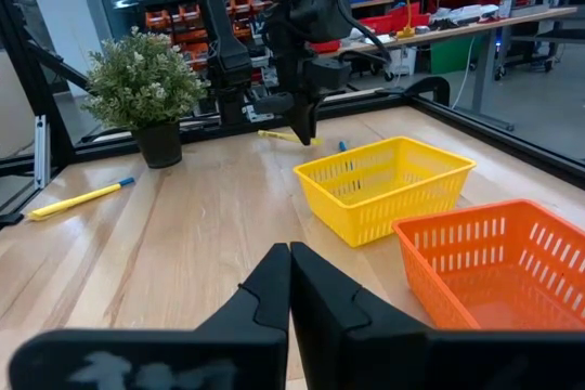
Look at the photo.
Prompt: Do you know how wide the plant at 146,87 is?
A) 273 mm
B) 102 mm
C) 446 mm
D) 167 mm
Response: D) 167 mm

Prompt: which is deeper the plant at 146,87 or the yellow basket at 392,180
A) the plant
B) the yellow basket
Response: A) the plant

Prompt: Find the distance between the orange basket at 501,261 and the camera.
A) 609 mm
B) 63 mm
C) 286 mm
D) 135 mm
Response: C) 286 mm

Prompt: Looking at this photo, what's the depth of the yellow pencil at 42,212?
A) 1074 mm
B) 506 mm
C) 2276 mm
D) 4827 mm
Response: B) 506 mm

